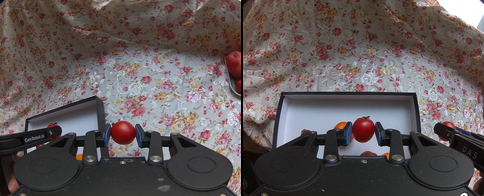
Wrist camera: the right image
Compare the depth of the spot at pixel <435, 147> and the spot at pixel <421, 108>; which is closer to the camera?
A. the spot at pixel <435, 147> B. the spot at pixel <421, 108>
A

What distance separates the spot at pixel <299, 120> from the camera?
A. 10.7 cm B. 23.7 cm C. 15.9 cm D. 7.2 cm
B

From the camera, how far is the spot at pixel <332, 50>?
A. 30.8 cm B. 46.5 cm
A

Where along the depth axis is the spot at pixel <276, 49>, counting from the camera?
A. 12.1 cm B. 22.3 cm C. 41.0 cm
B

Estimate depth: the spot at pixel <326, 50>.
A. 55.2 cm B. 30.3 cm
B

